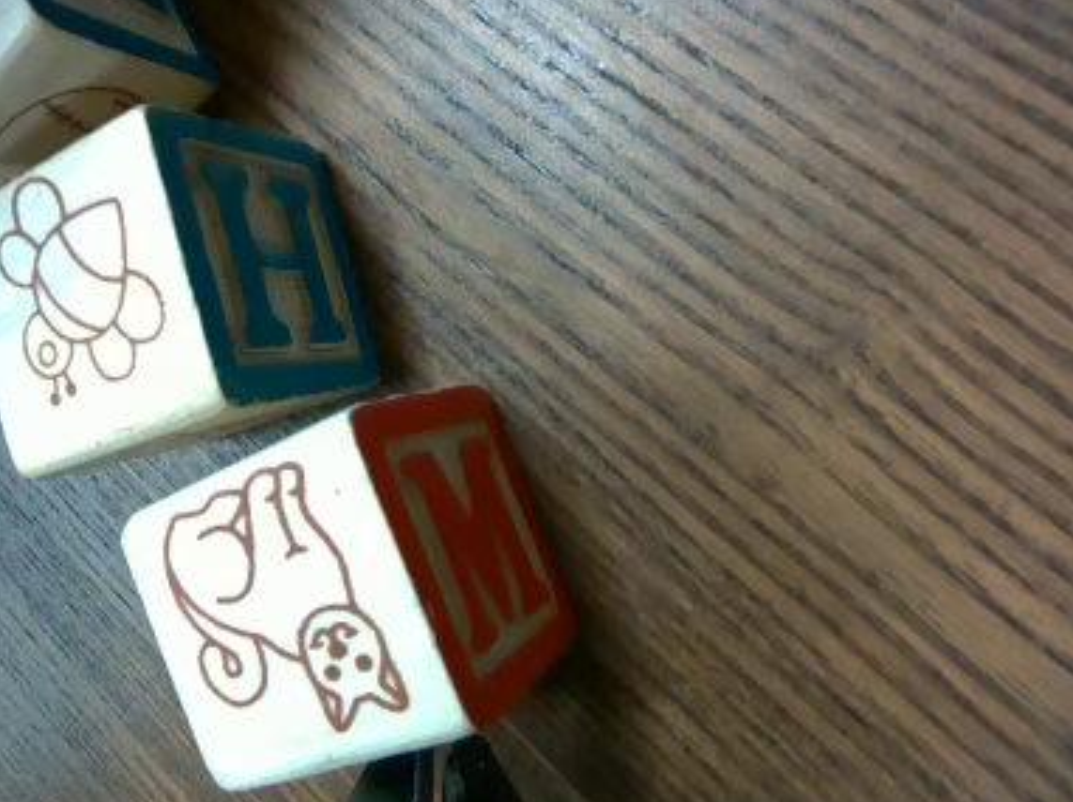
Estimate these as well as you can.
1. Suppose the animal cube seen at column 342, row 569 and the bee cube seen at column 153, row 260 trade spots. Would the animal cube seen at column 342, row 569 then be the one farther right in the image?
No
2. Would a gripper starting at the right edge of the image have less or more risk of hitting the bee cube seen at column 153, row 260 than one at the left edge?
Less
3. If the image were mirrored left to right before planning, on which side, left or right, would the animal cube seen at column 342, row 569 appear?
Right
